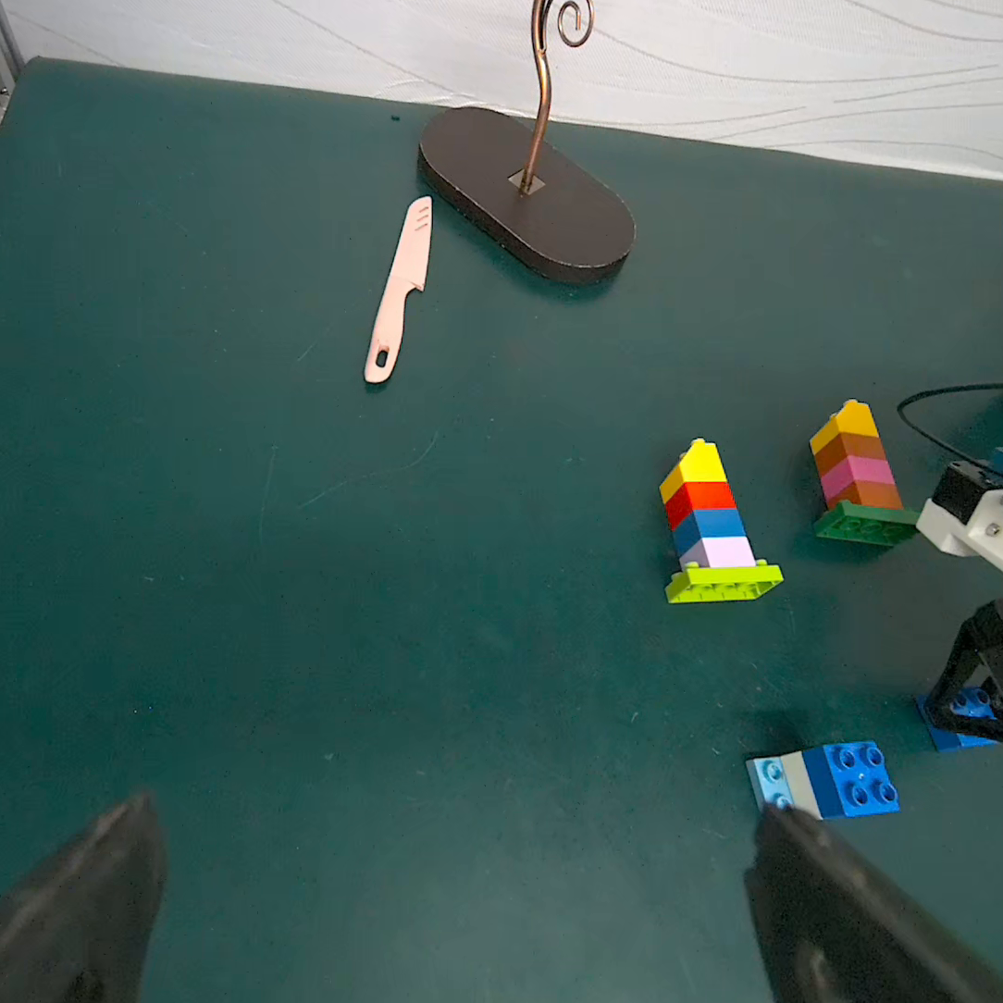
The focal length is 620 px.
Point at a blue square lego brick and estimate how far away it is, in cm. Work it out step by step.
Position in the image: (848, 768)
Edge pixels: (812, 784), (887, 775)
Size in pixels = sqrt((887 - 812)^2 + (784 - 775)^2) = 76 px
True size: about 3.7 cm
Distance = focal length * true size / size in pixels = 620 * 3.7 / 76 = 30.2 cm
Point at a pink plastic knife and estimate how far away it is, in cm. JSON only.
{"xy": [415, 232], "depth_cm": 51.6}
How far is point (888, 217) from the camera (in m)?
0.640
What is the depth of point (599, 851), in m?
0.323
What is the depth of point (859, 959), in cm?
7.2
